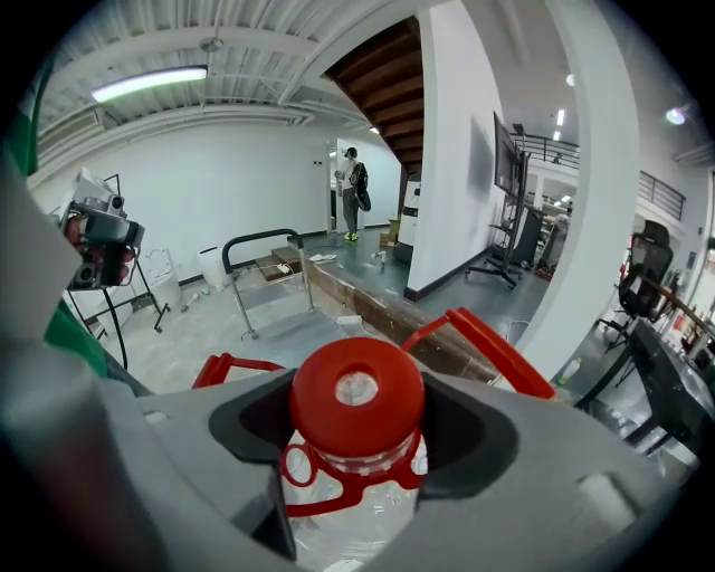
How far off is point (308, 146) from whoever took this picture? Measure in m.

It's about 2.54 m away.

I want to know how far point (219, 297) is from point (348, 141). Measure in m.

roughly 3.70 m

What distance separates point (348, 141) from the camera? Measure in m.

About 2.85 m from the camera.

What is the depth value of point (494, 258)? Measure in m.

About 2.32 m from the camera.

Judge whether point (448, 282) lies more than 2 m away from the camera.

Nope.

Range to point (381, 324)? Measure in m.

Roughly 1.35 m from the viewpoint.

